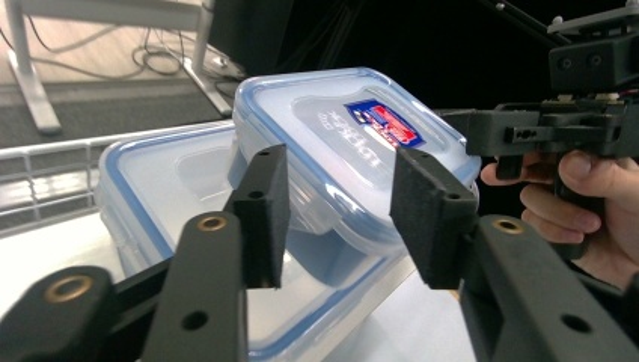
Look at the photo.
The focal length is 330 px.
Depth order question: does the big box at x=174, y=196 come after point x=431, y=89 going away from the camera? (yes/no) No
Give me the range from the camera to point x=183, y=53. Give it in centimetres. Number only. 200.3
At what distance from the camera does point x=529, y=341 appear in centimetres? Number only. 5.1
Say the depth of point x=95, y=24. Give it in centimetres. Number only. 181.8
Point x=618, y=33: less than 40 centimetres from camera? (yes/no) Yes
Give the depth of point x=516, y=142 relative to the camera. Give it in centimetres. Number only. 17.9
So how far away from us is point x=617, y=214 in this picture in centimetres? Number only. 20.3
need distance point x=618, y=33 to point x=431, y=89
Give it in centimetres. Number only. 115.9
